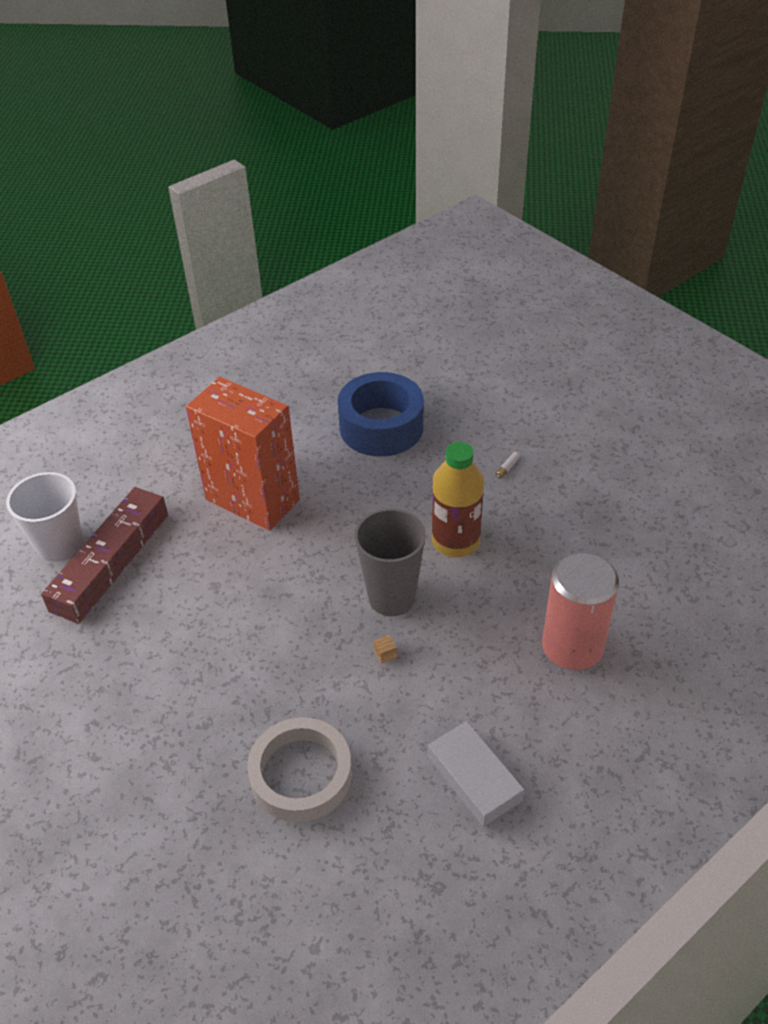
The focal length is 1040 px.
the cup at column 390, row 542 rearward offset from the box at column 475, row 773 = 0.15 meters
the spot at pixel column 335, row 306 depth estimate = 1.55 meters
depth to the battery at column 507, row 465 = 1.30 meters
